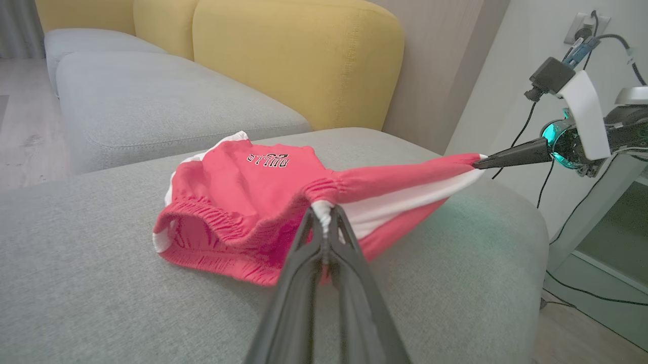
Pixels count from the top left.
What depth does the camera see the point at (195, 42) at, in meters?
Looking through the camera, the point at (195, 42) is about 1.312 m away.

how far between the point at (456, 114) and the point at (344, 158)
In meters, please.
From the point at (456, 114) to the point at (344, 158) it is 0.778 m.

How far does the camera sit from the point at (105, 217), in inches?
The depth of the point at (105, 217) is 9.1 in.

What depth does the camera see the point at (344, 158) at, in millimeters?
The point at (344, 158) is at a depth of 449 mm.

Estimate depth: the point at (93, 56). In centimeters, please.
Measured from the camera, the point at (93, 56) is 92.1 cm away.

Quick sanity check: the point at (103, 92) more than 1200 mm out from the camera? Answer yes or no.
no

